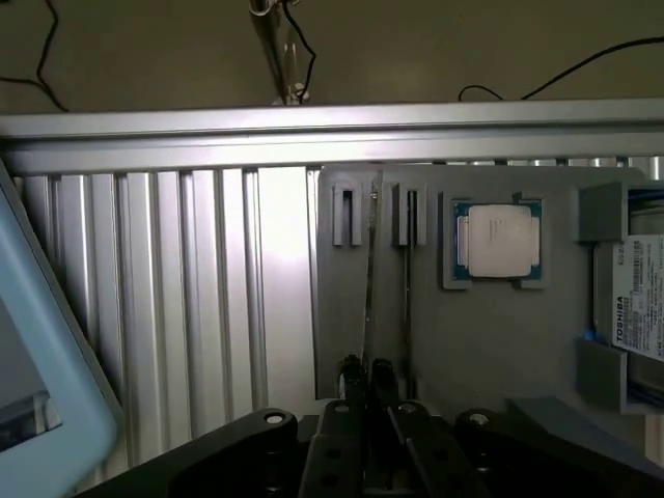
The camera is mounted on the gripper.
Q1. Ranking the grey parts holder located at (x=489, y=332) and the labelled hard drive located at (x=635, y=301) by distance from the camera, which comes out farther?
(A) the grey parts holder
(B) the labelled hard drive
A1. A

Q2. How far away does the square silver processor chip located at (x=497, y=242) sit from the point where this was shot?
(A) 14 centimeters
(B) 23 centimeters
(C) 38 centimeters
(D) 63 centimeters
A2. B

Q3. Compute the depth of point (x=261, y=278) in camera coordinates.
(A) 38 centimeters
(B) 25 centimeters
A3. B

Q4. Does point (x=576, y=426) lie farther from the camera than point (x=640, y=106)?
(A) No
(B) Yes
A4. A

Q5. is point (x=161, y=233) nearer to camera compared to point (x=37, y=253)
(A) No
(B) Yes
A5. A

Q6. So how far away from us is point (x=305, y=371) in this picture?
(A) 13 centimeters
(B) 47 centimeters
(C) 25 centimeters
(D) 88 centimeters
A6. C

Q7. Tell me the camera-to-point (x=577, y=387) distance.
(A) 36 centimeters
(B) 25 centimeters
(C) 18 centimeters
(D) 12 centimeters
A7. B

